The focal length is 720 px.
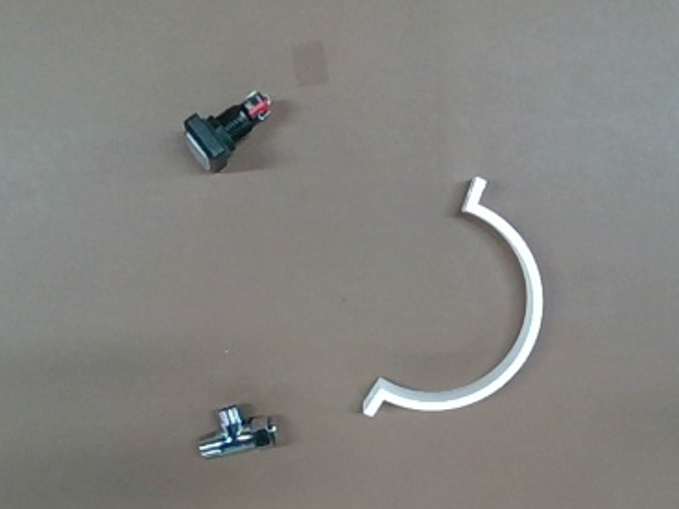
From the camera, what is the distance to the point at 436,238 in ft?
1.777

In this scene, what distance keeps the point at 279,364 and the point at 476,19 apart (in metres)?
0.292

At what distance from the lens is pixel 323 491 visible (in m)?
0.554

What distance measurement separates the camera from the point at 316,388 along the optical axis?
0.550 meters

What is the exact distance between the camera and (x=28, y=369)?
1.830ft

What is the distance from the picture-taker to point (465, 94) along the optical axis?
0.536m

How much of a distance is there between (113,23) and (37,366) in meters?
0.266

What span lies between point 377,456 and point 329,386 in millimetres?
68

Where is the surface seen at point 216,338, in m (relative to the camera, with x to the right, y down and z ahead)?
(-0.095, 0.065, 0.551)

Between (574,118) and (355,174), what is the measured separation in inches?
6.52

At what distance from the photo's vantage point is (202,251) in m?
0.548

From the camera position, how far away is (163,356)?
1.815 feet

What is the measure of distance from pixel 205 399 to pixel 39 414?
0.442 feet

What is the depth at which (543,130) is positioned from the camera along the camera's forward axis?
536 millimetres

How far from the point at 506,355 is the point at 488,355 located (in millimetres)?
14

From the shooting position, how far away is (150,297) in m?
0.551

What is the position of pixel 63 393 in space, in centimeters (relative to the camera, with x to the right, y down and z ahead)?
(-21.8, 11.0, 55.8)

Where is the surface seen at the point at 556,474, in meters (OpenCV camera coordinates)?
(0.172, 0.174, 0.547)
